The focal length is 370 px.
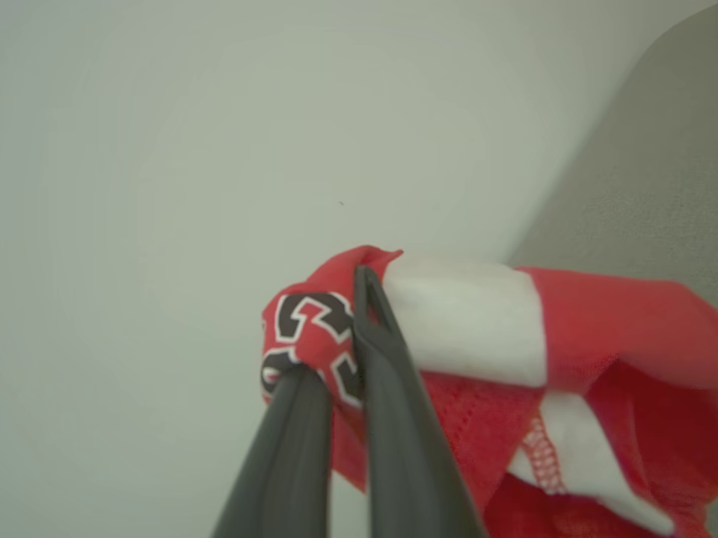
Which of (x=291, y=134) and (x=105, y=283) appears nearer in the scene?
(x=105, y=283)

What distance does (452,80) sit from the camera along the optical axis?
494 mm

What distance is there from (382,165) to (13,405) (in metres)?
0.480

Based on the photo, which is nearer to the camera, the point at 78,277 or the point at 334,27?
the point at 78,277

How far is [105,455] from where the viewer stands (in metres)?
0.379

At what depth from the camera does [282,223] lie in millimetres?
431

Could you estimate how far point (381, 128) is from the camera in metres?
0.468

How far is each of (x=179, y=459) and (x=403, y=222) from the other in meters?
0.407

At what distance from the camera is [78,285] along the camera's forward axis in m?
0.338

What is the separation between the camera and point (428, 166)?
49.7 cm

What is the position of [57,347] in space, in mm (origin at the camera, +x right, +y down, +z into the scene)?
(-298, 79, 337)

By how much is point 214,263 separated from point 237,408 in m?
0.186

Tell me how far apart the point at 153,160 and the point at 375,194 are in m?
0.259

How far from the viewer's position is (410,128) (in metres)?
0.482

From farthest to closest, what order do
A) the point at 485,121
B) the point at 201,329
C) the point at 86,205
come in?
the point at 485,121, the point at 201,329, the point at 86,205

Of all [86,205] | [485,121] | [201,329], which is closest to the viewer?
[86,205]

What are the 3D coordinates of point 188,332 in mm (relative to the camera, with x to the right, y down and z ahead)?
(-191, 71, 401)

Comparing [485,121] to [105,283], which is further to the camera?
[485,121]

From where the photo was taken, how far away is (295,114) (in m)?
0.416

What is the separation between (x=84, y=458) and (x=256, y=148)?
1.272 ft

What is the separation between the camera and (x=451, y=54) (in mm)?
489

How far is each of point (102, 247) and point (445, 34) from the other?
487 millimetres

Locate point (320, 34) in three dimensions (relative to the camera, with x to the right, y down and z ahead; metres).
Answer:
(-0.044, -0.270, 0.413)
